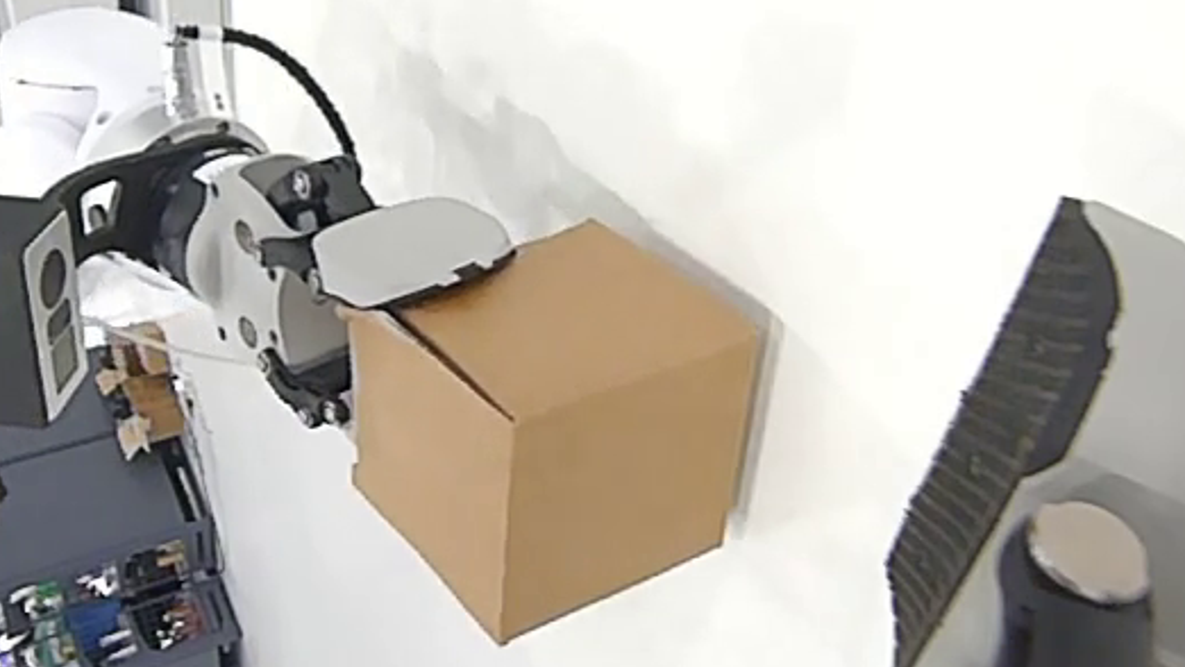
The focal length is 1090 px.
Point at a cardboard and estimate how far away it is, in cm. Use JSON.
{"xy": [550, 423], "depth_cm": 27.1}
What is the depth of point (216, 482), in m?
4.682
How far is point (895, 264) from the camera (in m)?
0.263
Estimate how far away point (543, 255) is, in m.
0.342
